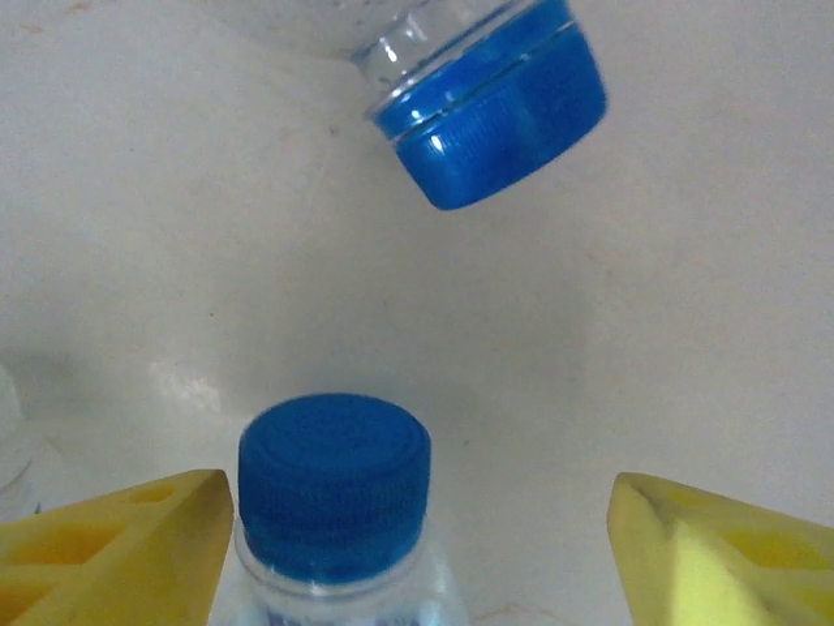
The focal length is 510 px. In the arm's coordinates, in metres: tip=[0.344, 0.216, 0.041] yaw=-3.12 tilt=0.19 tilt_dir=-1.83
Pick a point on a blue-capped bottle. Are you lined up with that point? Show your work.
Blue-capped bottle: pixel (332, 476)
Where the gripper would land: (421, 496)
Error right in the image ≈ -0.016 m
Error up in the image ≈ 0.007 m
Image right, in the arm's axes = (cos(yaw), sin(yaw)) = (cos(-3.12), sin(-3.12)) = (-1.000, -0.022)
Image up, in the arm's axes = (-sin(yaw), cos(yaw)) = (0.022, -1.000)
Move = error right * image right + error up * image up = -0.016 * (-1.000, -0.022) + 0.007 * (0.022, -1.000) = (0.016, -0.007) m
Goal = tip + move = (0.344, 0.216) + (0.016, -0.007) = (0.360, 0.209) m
Distance to move = sqrt(0.016^2 + (-0.007)^2) = 0.017 m
Lined up (within 0.02 m)? 0.017 < 0.02, so yes
